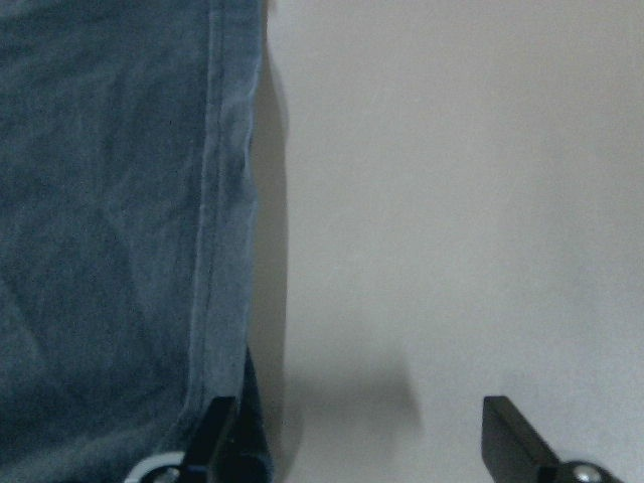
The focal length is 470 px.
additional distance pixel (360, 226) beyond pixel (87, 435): 34 mm
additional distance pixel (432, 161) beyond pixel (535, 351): 31 mm
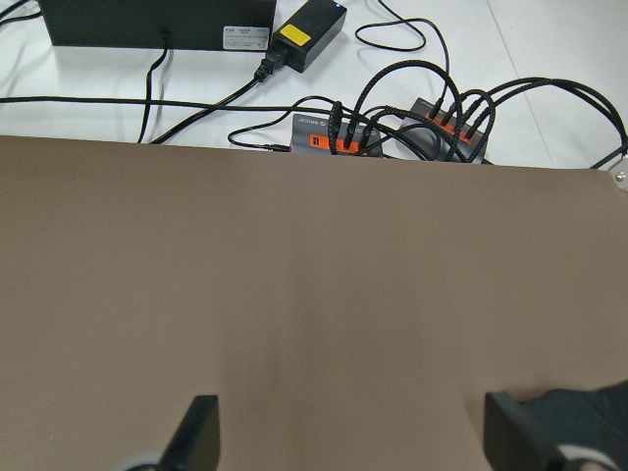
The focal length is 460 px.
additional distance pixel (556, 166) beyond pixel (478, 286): 185 mm
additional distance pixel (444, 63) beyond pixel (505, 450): 454 mm
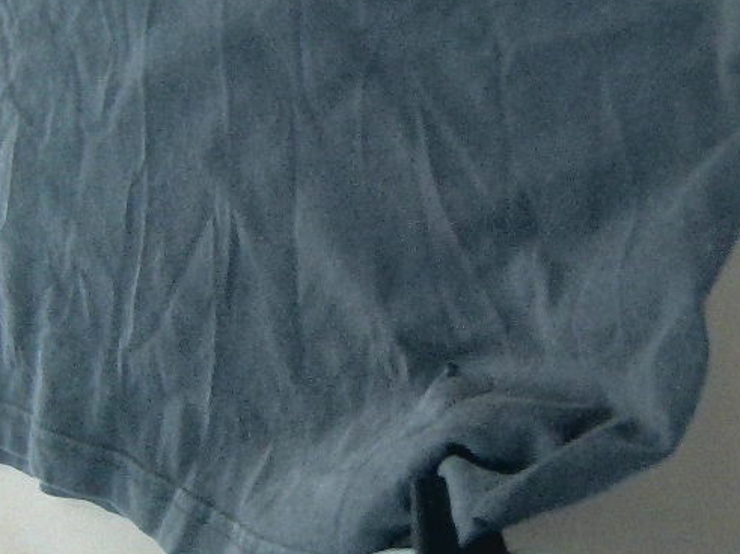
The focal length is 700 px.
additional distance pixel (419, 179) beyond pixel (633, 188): 26 mm
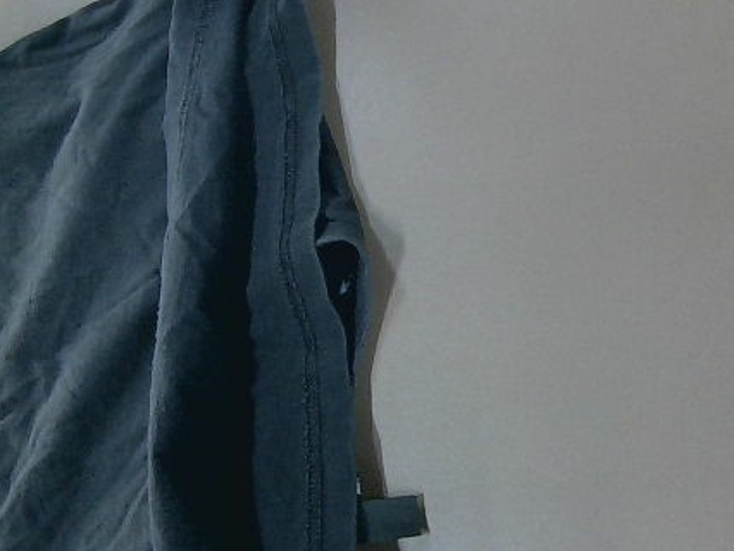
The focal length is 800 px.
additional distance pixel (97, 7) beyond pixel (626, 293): 209 mm
